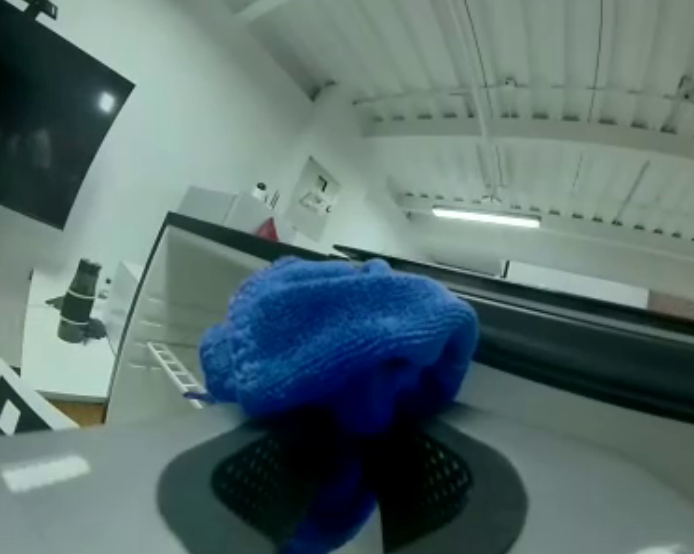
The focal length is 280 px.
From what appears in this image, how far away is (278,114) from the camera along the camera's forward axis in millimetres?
2022

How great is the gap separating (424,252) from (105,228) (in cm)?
373.8

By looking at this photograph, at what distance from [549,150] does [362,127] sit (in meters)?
1.765

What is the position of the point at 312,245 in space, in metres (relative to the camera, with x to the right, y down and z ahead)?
(-0.306, -0.279, 2.469)

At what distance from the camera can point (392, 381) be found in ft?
0.272

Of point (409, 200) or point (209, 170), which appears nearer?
point (209, 170)

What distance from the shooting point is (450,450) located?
0.066 metres

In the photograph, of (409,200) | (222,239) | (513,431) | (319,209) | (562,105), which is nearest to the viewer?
(513,431)

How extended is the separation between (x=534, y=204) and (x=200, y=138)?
333.8 centimetres

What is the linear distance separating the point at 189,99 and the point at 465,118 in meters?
2.123

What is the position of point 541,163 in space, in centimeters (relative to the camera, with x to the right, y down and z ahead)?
(177.4, -100.0, 211.6)

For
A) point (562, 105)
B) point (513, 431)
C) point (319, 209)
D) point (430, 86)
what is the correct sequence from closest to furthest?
point (513, 431)
point (562, 105)
point (430, 86)
point (319, 209)

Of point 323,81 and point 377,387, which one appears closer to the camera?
point 377,387

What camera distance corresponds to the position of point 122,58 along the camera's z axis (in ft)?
3.530

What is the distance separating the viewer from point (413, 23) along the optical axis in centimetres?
135.2

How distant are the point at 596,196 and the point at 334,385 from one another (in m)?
3.309

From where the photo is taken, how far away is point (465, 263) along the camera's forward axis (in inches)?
147.63

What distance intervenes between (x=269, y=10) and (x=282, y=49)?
1.499ft

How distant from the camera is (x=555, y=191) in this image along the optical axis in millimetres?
2395

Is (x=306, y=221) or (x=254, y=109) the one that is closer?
(x=254, y=109)

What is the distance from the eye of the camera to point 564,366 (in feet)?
0.287

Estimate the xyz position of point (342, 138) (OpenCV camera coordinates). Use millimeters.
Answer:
(-46, -1278, 2420)

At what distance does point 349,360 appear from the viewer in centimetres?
7.6
